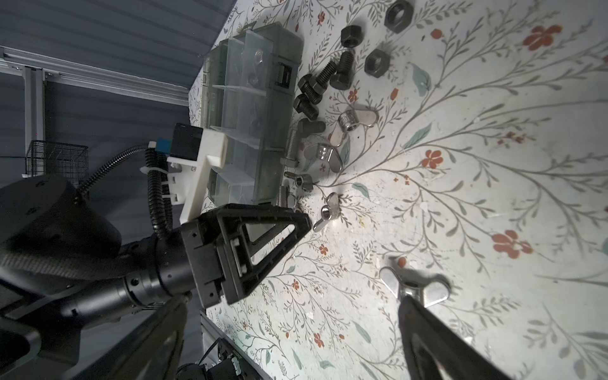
What's the left-right separation from the fingertips to the black nut at pixel 378,60?
[A] right 9 cm
[B] left 9 cm
=> [A]
How far forward is the black nut at pixel 378,60, measured from the fingertips along where the gripper points?
[A] 10 cm
[B] 31 cm
[C] 18 cm
[D] 52 cm
=> [C]
Vertically, in the tool's frame, how far is it from the tool tip's line to the black nut at pixel 378,60?
[A] up 10 cm
[B] down 10 cm
=> [A]
